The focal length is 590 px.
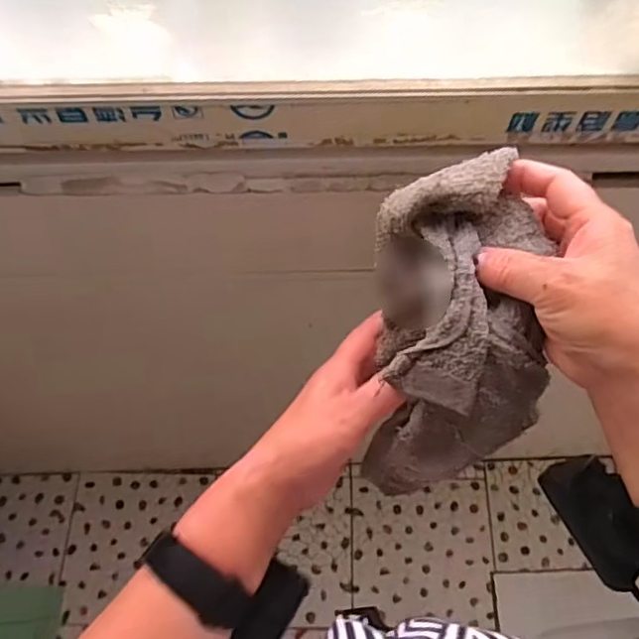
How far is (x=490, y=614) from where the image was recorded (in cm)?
121.2

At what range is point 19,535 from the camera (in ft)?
4.087

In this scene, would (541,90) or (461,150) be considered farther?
(461,150)

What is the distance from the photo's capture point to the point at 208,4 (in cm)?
32.4

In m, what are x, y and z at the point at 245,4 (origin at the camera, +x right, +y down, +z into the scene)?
(-0.041, -0.173, 0.324)

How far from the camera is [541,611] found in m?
1.203

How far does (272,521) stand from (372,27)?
28.9 cm

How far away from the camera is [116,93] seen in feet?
1.203

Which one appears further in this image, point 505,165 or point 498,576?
point 498,576

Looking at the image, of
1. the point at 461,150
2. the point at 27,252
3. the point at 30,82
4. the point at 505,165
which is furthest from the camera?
the point at 27,252

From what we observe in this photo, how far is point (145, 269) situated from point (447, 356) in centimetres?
135.2

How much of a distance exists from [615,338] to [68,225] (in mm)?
1392

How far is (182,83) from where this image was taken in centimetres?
37.1

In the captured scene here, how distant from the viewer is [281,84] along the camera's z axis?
1.205 ft

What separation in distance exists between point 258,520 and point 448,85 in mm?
289

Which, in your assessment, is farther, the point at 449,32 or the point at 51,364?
the point at 51,364

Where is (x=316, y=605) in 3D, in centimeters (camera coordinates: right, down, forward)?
(-0.7, 57.2, 118.2)

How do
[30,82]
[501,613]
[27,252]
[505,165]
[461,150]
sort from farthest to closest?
[27,252], [501,613], [461,150], [30,82], [505,165]

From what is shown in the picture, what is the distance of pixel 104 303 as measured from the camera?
4.922 ft

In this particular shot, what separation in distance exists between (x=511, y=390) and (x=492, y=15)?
0.213 metres

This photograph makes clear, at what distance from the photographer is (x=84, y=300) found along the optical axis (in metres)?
1.471

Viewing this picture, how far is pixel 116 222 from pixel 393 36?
1.290m

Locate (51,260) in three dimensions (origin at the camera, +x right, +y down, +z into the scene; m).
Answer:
(-0.641, -0.141, 1.412)
